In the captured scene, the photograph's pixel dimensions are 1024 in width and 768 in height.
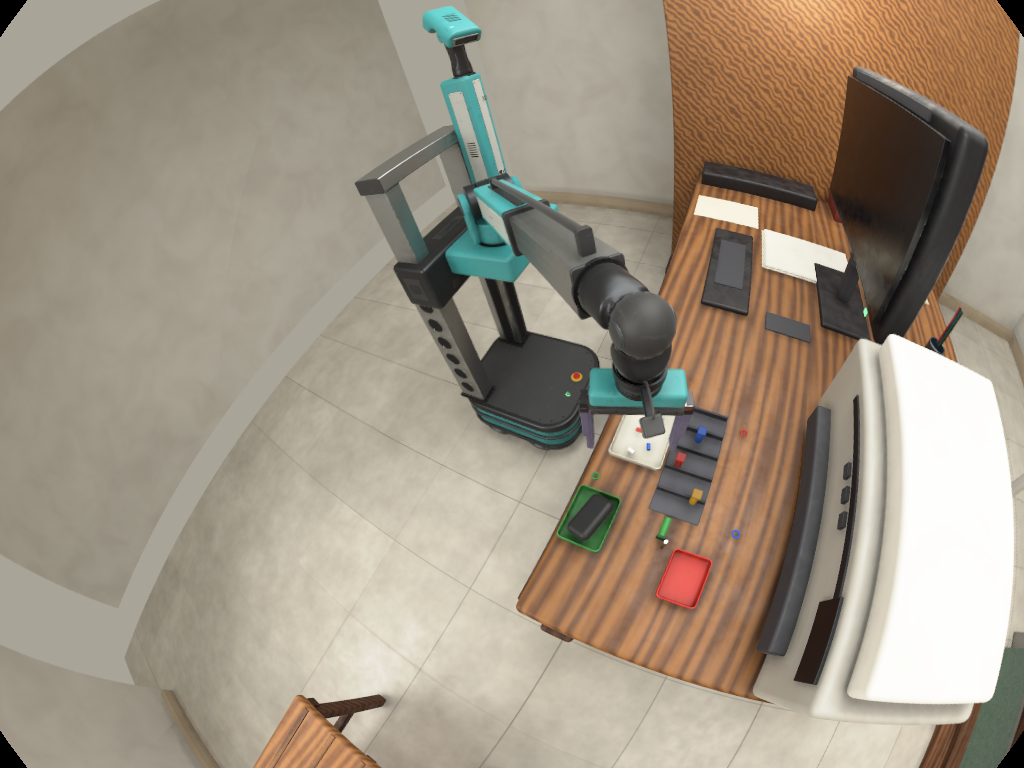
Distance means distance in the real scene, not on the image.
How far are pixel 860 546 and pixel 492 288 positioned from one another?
4.945ft

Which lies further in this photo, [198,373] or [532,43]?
[198,373]

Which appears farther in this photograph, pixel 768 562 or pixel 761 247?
pixel 761 247

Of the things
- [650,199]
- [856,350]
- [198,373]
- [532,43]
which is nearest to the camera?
[856,350]

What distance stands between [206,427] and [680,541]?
3.379 meters

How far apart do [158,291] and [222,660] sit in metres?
2.501

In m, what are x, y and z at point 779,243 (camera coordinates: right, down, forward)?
(1.051, -0.552, 1.128)

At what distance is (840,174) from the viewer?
31.24 inches

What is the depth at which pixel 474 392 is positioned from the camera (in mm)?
1628

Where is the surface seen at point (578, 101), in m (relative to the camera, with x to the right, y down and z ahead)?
(0.525, -2.231, 2.324)

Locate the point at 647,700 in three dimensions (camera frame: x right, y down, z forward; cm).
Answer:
(51.5, 120.3, 98.9)

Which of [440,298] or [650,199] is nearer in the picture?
[440,298]

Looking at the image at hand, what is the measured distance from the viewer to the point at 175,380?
6.750 feet

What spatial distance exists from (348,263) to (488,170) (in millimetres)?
2735

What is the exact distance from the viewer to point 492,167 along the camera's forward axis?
3.433ft

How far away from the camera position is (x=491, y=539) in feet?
5.066

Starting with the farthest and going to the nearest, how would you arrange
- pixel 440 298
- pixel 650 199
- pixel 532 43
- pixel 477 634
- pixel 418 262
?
pixel 650 199
pixel 532 43
pixel 477 634
pixel 440 298
pixel 418 262

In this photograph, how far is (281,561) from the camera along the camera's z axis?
165.0 cm

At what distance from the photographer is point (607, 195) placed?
294.9 centimetres

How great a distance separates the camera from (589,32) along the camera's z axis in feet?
5.855

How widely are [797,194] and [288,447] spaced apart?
3244 mm

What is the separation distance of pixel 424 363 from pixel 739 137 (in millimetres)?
2212

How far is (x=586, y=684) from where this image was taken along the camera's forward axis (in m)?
1.088
